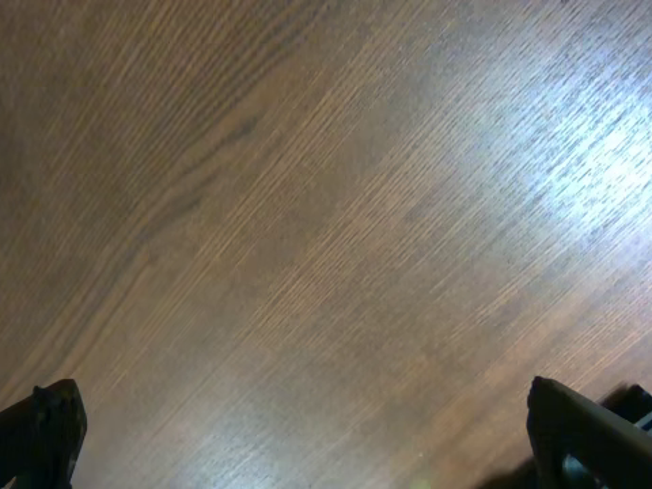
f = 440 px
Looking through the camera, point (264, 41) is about 215 millimetres away.
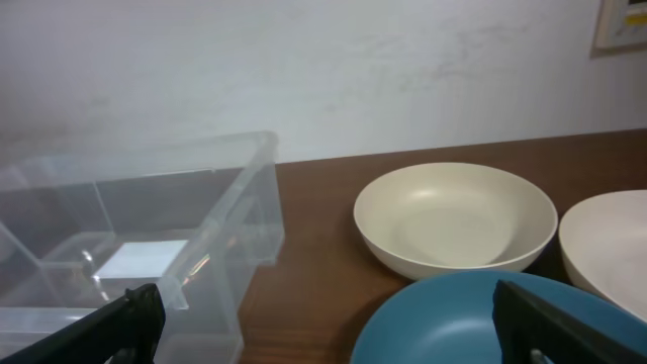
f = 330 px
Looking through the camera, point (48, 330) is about 196 millimetres away.
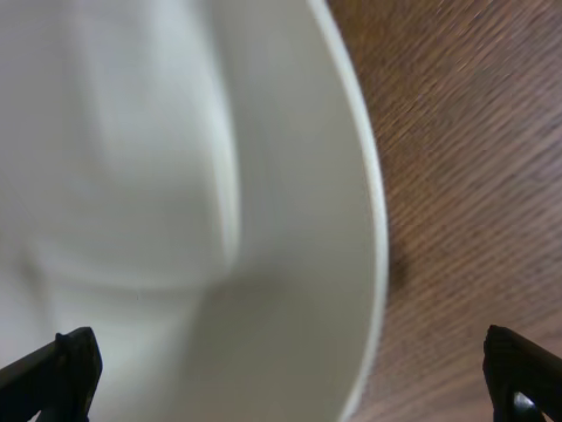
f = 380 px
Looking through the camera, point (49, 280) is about 155 millimetres away.
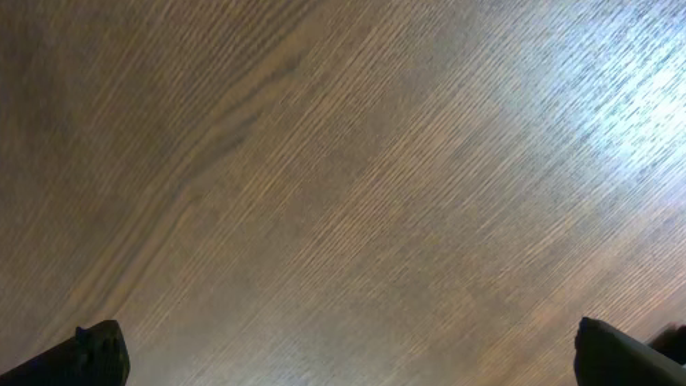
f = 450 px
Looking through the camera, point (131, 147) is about 243 millimetres away.
